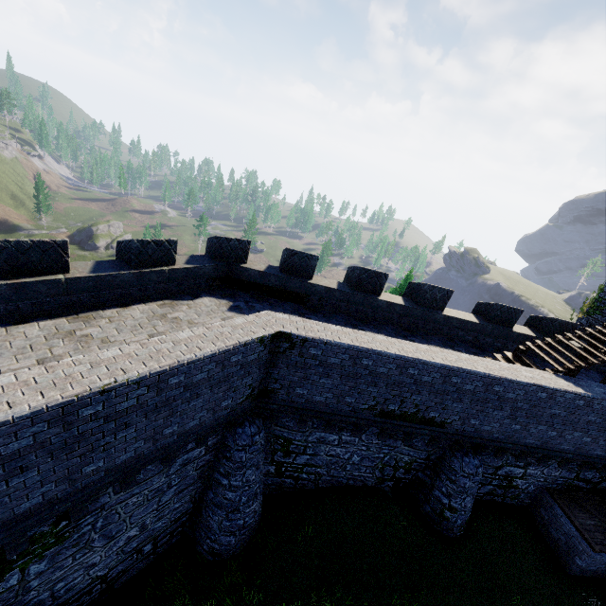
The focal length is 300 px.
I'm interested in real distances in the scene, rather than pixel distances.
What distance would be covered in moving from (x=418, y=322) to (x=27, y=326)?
12936 millimetres

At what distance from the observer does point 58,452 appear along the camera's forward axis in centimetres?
509

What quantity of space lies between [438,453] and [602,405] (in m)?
5.58

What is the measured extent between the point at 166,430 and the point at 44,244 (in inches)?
206

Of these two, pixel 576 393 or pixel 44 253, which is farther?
pixel 576 393

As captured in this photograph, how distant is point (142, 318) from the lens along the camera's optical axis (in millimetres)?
8719

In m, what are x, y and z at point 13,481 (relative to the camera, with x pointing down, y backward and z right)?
(2.81, -4.77, -4.55)

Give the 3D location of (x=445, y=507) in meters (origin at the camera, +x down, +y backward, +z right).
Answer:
(7.70, -11.38, 5.35)

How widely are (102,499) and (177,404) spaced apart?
310cm

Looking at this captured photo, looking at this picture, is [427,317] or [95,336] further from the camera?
[427,317]

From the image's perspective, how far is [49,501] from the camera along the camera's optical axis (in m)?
5.45

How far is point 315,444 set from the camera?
11062 millimetres

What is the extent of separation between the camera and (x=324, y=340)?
27.8 ft

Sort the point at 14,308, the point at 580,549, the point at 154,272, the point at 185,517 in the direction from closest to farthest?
the point at 14,308, the point at 154,272, the point at 185,517, the point at 580,549

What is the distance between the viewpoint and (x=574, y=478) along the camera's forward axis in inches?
506

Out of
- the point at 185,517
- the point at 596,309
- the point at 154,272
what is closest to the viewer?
the point at 154,272

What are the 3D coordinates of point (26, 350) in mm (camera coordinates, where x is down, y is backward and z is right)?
(1041, -6594, -6027)

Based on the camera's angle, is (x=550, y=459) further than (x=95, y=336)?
Yes

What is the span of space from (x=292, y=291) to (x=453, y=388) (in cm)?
658

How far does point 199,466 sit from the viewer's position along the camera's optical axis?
31.4ft

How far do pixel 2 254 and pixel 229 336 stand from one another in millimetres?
5276

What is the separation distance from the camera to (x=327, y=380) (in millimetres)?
9102

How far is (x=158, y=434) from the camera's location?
6.70m
